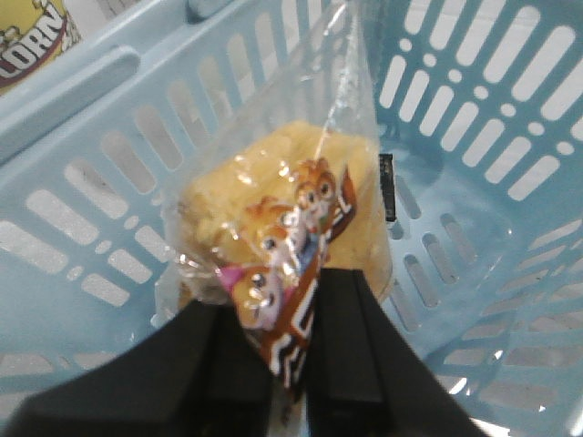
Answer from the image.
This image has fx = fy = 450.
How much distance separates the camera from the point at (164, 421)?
approximately 0.061 metres
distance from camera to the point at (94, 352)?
approximately 0.248 metres
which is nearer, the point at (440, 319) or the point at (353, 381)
the point at (353, 381)
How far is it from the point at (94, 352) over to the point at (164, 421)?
approximately 0.216 metres
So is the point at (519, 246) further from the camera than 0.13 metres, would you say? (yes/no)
yes
